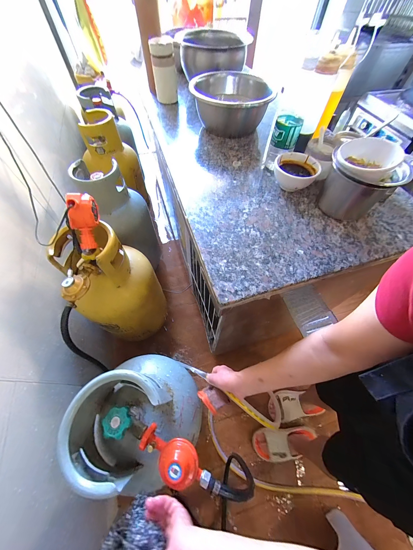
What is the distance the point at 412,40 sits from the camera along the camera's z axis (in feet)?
4.876

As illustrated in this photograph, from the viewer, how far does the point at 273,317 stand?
1.179 metres

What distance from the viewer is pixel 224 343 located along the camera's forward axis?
3.622 ft

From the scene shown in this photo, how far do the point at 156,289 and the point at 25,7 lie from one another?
188.9cm

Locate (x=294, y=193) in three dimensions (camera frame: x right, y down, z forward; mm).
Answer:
(236, -220, 534)

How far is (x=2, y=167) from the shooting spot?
586 mm

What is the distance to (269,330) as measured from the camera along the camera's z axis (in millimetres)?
1154

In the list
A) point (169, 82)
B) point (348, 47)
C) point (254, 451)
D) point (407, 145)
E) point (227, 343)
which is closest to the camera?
point (348, 47)

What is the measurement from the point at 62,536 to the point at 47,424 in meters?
0.269

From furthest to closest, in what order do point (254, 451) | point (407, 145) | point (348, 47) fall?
point (407, 145), point (254, 451), point (348, 47)

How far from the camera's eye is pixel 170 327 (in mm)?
1117

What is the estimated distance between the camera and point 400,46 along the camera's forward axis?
4.940 ft

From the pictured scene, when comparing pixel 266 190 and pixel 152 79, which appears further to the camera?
pixel 152 79

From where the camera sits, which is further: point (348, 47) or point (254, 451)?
point (254, 451)

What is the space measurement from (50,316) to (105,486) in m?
0.489

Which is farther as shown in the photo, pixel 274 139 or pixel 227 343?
pixel 227 343

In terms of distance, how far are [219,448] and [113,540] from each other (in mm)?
663

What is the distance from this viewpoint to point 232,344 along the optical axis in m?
1.105

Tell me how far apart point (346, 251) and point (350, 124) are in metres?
2.037

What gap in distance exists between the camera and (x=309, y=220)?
482 mm

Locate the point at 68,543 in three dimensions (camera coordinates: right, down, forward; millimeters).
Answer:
(-354, 688, 508)

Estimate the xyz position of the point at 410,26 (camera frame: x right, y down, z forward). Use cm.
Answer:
(146.2, -178.4, 142.1)

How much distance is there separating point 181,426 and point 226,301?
0.372 metres
